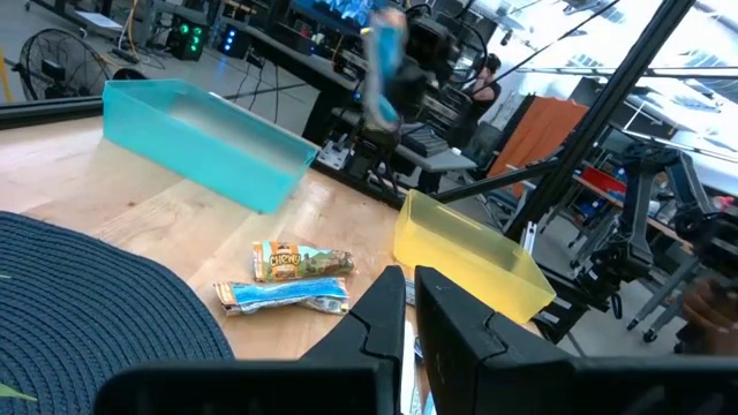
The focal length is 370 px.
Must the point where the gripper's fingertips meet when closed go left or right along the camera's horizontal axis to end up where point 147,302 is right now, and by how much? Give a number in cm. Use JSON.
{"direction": "left", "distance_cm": 17.7}

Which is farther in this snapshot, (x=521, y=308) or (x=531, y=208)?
(x=531, y=208)

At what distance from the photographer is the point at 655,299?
131.40 inches

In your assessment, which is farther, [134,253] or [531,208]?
[531,208]

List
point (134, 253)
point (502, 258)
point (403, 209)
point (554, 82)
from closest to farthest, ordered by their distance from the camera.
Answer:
point (134, 253), point (403, 209), point (502, 258), point (554, 82)

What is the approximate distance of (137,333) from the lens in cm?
25.6

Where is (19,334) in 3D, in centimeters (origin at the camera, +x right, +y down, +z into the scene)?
(-21.3, 7.5, 22.4)

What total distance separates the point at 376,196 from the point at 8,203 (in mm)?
547

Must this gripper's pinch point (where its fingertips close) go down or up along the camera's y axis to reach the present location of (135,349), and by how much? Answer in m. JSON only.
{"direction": "down", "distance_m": 0.074}

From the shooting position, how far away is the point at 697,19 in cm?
347.6

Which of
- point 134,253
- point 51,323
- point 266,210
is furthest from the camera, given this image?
point 266,210

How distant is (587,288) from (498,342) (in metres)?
0.90

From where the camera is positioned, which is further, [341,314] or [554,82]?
[554,82]

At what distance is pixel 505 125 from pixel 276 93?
7.923 feet

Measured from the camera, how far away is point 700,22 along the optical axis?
136.38 inches

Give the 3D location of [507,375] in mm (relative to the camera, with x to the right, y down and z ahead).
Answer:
(19, 22, 51)

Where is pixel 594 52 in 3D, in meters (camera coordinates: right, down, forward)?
(2.411, -1.722, 4.009)

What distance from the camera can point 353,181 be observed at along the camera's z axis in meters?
0.75

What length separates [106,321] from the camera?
0.26 metres

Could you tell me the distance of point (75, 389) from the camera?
0.21 meters

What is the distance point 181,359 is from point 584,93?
4.77 meters

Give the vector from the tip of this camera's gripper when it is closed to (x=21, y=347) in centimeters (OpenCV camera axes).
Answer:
(-21.8, 6.2, 11.0)

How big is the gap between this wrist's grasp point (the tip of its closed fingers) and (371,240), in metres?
0.47

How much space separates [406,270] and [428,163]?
530 mm

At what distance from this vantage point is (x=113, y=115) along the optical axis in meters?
0.46

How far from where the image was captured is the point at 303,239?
49.0cm

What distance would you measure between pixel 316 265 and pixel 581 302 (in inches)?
26.53
